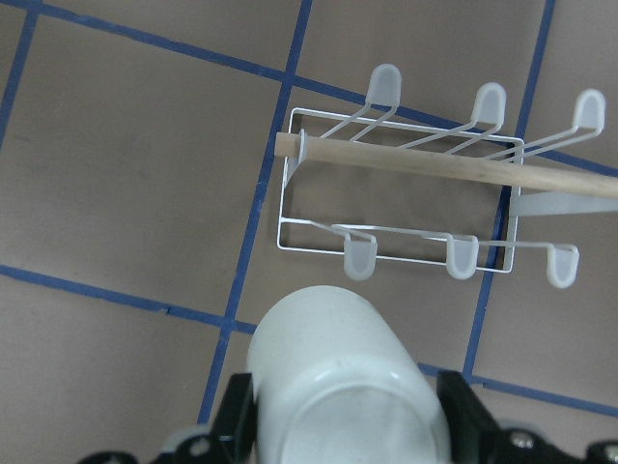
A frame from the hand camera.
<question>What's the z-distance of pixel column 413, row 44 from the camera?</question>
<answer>43.0 centimeters</answer>
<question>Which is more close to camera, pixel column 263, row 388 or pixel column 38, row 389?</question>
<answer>Pixel column 263, row 388</answer>
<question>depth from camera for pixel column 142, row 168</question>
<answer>40.9 centimeters</answer>
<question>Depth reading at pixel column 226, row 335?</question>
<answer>41.6 centimeters</answer>
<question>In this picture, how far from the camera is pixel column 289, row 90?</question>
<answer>42.0 centimeters</answer>
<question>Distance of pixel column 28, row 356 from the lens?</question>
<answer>40.0 centimeters</answer>
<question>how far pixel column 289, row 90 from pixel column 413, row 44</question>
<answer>12.8 centimeters</answer>
